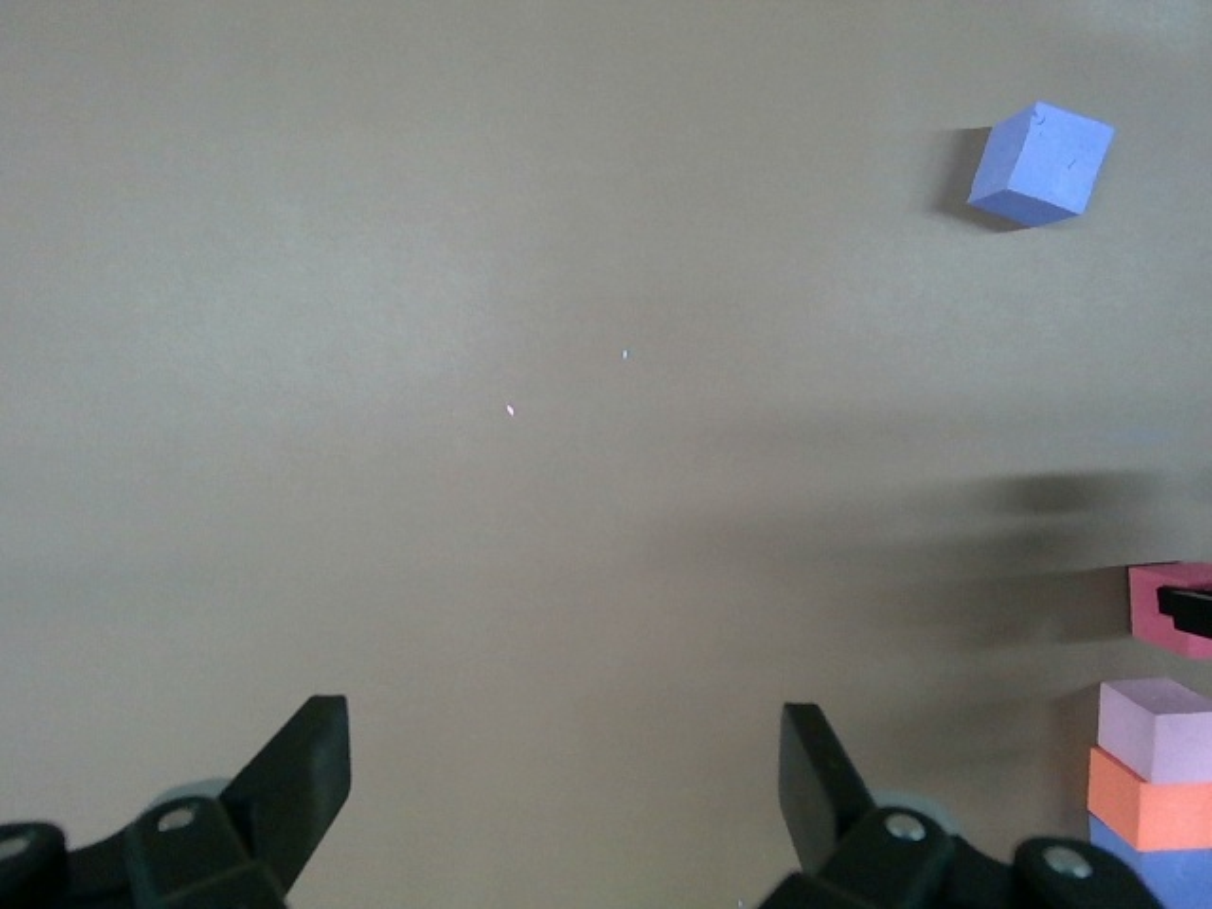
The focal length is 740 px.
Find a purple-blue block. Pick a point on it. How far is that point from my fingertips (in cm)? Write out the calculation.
Where the fingertips would meet: at (565, 740), depth ≈ 16.4 cm
Purple-blue block: at (1046, 152), depth ≈ 51.1 cm
Ahead = object depth − fingertip depth = 51.1 − 16.4 = 34.7 cm
Right of the fingertips ≈ 31.5 cm
Down from the fingertips ≈ -28.0 cm
Total distance = √(ahead² + right² + down²) = √(34.7² + 31.5² + (-28.0)²) = 54.6 cm
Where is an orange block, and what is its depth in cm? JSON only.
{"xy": [1156, 815], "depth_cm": 57.3}
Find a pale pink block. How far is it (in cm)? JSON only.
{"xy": [1156, 724], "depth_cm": 56.3}
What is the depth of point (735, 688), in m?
0.622
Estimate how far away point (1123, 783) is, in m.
0.594
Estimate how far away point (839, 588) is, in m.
0.612
